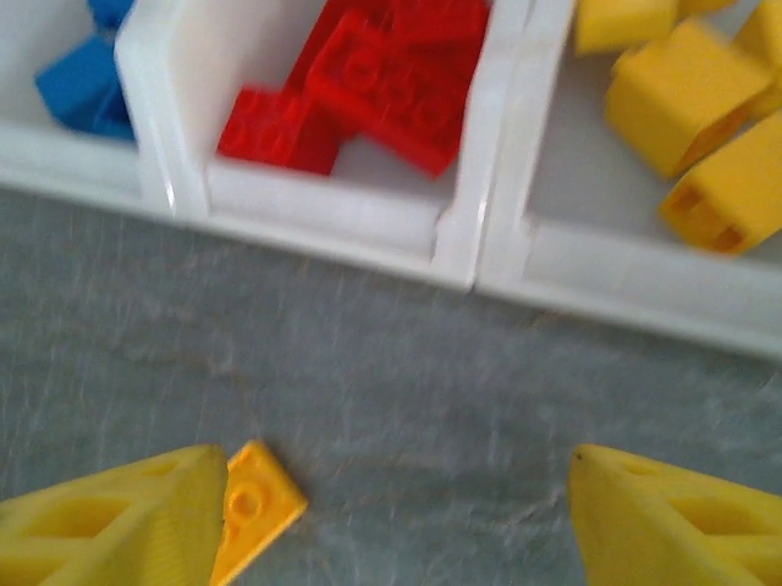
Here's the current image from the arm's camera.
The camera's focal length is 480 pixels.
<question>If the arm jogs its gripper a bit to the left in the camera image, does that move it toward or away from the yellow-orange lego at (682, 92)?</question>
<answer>Away from</answer>
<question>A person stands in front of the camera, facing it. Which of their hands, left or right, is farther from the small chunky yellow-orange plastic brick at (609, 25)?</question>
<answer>Right</answer>
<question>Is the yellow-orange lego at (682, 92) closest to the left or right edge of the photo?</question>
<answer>Right</answer>
